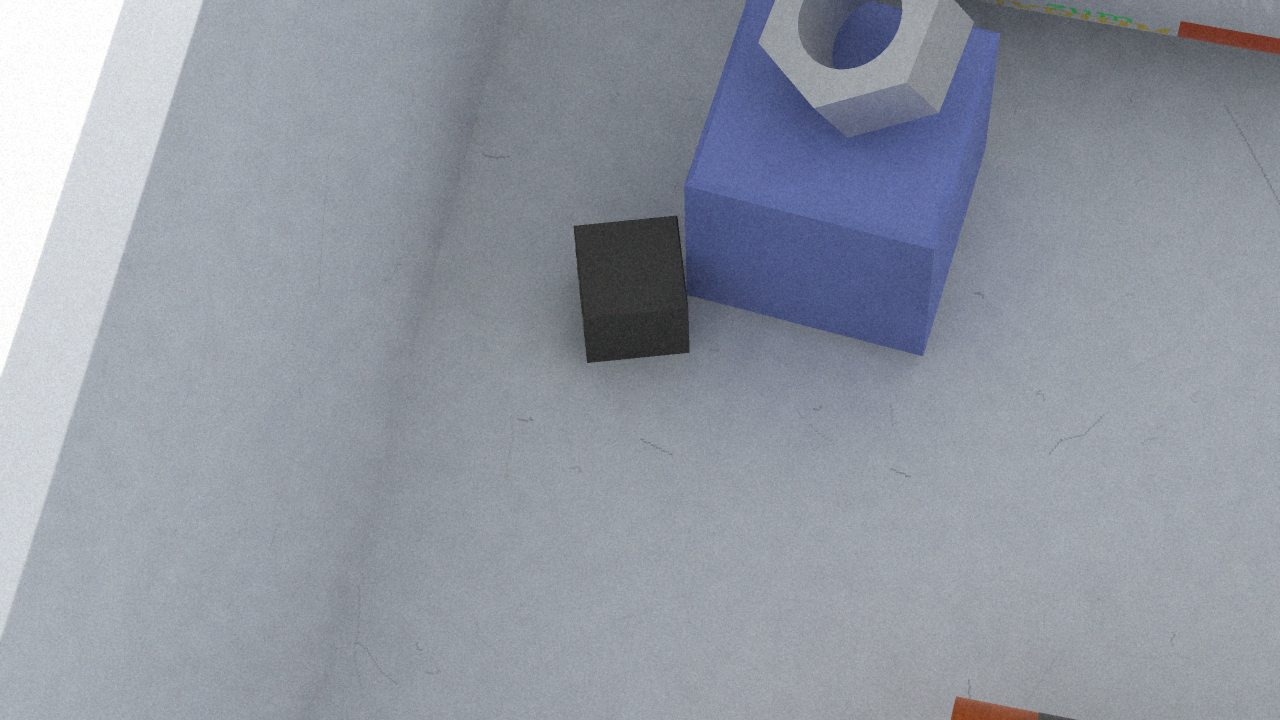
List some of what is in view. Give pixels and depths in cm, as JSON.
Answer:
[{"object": "nut", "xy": [879, 82], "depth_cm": 68.0}, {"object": "block", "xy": [831, 193], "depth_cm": 69.6}]

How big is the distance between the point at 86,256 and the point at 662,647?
0.231m

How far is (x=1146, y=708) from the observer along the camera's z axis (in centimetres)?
70.2

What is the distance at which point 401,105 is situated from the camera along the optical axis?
0.679m

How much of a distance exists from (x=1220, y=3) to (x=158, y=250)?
0.272 meters

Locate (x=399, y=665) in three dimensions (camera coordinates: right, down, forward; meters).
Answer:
(-0.046, 0.058, 0.709)

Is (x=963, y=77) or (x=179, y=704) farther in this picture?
(x=963, y=77)

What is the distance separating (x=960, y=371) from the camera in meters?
0.733

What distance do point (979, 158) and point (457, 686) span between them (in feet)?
0.491

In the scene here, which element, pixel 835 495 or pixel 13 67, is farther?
pixel 13 67

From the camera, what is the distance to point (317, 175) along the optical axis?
61.8 centimetres

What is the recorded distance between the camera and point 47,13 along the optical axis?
77.7cm

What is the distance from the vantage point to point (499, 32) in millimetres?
768

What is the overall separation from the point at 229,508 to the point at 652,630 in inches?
5.26

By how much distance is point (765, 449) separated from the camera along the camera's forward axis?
2.385 feet

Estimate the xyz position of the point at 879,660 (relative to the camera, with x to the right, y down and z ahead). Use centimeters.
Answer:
(4.6, 5.7, 70.7)

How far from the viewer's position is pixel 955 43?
2.262ft
